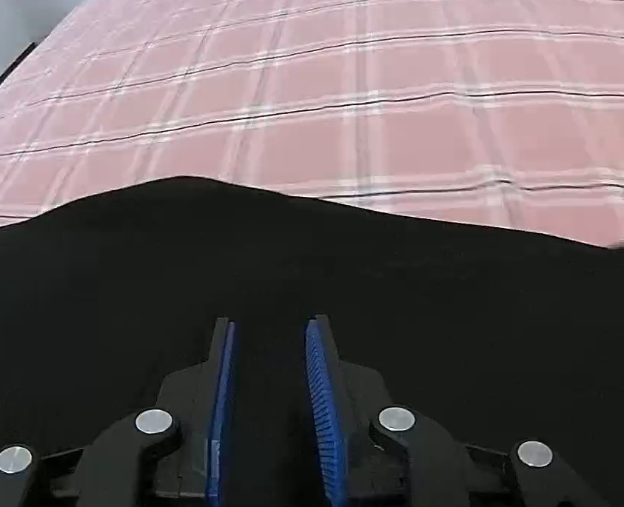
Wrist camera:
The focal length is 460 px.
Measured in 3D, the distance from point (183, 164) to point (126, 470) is 31.3 cm.
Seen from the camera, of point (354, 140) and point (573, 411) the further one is point (354, 140).
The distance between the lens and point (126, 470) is 6.7 cm.
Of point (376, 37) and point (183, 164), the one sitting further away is point (376, 37).
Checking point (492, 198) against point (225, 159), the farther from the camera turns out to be point (225, 159).
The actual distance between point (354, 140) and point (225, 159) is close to 9.9 cm.
